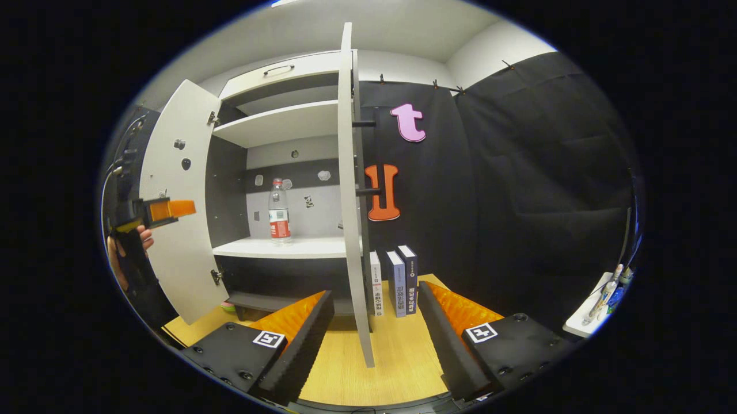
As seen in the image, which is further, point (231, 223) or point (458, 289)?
point (458, 289)

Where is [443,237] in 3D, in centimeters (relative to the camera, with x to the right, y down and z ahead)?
(40.3, 15.8, 93.3)

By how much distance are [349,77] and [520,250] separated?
3.374ft

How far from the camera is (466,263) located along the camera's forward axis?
3.159 feet

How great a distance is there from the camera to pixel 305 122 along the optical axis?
0.500 meters

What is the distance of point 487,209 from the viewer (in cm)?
87.0

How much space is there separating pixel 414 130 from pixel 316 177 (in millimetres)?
599

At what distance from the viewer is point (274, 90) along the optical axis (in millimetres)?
428

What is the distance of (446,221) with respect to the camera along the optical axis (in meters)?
0.927

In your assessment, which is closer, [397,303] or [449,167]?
[397,303]

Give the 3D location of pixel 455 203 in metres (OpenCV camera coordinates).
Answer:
(0.472, -0.052, 0.924)

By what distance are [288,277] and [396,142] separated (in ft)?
2.955

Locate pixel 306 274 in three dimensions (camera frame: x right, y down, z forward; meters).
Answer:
(-0.282, 0.320, 0.742)

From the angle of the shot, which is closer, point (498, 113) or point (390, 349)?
point (390, 349)

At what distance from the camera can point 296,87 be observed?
17.47 inches

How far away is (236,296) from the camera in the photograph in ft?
1.558

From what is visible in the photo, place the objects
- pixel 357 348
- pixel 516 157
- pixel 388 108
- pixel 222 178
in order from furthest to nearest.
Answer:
1. pixel 388 108
2. pixel 516 157
3. pixel 222 178
4. pixel 357 348

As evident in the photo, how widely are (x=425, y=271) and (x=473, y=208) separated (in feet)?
1.616

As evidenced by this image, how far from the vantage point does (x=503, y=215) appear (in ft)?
2.553

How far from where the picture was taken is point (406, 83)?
0.880 meters

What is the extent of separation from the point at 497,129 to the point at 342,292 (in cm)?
115.6

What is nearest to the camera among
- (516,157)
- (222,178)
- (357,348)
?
(357,348)

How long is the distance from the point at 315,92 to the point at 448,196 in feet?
2.774
